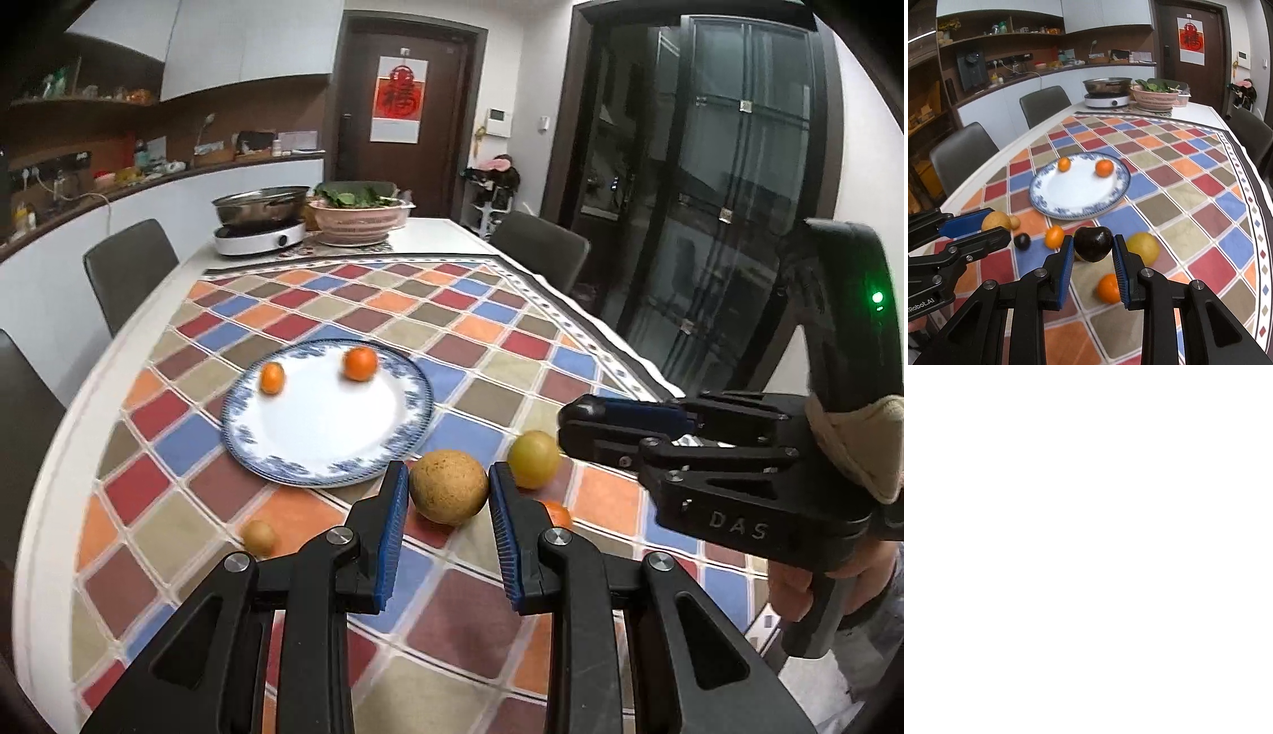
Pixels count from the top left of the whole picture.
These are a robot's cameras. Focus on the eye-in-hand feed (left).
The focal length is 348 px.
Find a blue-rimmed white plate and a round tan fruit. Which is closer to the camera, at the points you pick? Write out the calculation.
Blue-rimmed white plate: at (317, 435), depth ≈ 30.5 cm
Round tan fruit: at (450, 497), depth ≈ 10.5 cm
Depths: 10.5 < 30.5
Closer: round tan fruit
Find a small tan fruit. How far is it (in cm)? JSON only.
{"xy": [260, 535], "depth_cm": 19.9}
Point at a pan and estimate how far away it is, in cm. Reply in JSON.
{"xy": [261, 208], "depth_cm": 63.6}
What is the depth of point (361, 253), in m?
0.76
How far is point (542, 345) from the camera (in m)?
0.51
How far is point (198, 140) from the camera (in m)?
1.28
